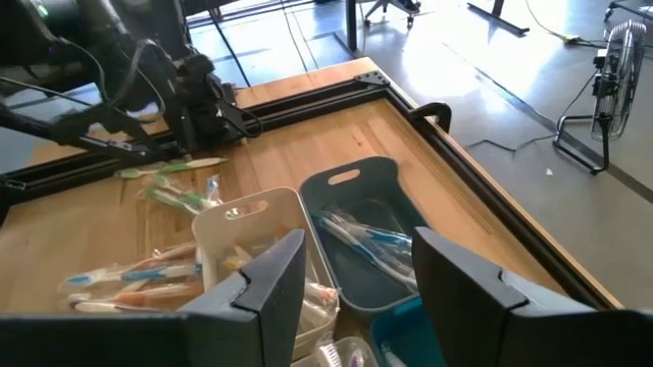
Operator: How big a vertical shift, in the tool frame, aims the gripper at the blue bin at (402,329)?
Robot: down by 213 millimetres
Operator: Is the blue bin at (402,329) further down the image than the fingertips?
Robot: yes
